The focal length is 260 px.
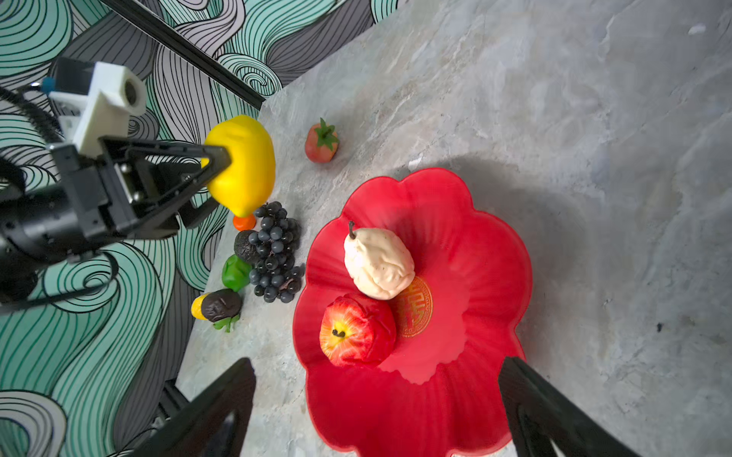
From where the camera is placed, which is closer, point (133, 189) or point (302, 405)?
point (133, 189)

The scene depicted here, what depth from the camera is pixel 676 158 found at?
0.607 ft

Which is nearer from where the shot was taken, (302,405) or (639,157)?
(639,157)

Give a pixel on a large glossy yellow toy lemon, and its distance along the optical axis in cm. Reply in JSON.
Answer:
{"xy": [245, 162], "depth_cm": 22.7}

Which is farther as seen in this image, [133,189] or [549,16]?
[549,16]

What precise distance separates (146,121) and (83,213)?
0.560 meters

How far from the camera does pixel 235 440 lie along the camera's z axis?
0.289ft

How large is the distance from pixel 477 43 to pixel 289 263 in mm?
400

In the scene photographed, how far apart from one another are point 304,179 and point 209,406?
439 millimetres

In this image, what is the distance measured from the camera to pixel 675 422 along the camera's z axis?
15.0 cm

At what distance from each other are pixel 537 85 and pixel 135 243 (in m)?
0.790

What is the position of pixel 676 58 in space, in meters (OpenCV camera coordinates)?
(0.248, -0.128, 0.208)

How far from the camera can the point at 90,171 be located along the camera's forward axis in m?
0.183

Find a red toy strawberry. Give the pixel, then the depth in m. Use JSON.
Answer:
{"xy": [321, 142], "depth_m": 0.420}

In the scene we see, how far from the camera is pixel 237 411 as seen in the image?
0.293ft

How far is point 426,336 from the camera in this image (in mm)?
252

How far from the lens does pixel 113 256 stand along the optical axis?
54.9 cm

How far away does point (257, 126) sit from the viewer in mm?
239

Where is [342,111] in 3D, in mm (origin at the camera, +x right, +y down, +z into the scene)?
(-57, -202, 482)
